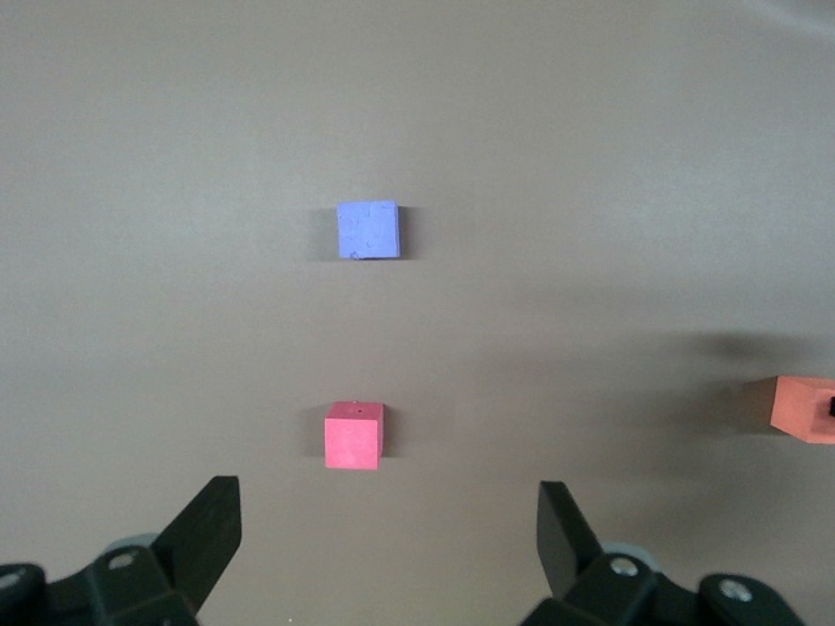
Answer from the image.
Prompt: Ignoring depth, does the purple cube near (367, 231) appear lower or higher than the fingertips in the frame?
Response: In the frame, the purple cube near (367, 231) appears higher than the fingertips.

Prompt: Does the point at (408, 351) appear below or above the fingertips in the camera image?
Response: In the camera image, the point at (408, 351) is above the fingertips.

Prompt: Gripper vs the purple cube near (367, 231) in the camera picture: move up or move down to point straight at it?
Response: Up, toward the purple cube near (367, 231).

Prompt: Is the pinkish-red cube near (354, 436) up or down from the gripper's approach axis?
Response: To aim directly at the pinkish-red cube near (354, 436), the end effector must shift, in its own frame, down.

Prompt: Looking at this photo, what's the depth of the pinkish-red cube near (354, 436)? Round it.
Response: Somewhere near 57 cm.

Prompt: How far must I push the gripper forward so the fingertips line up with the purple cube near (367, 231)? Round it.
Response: Something like 38 cm.

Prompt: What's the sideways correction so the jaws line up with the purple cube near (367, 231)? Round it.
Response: Roughly 5 cm left for the purple cube near (367, 231).

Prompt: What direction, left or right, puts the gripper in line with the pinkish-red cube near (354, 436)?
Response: Left, judging by the image.

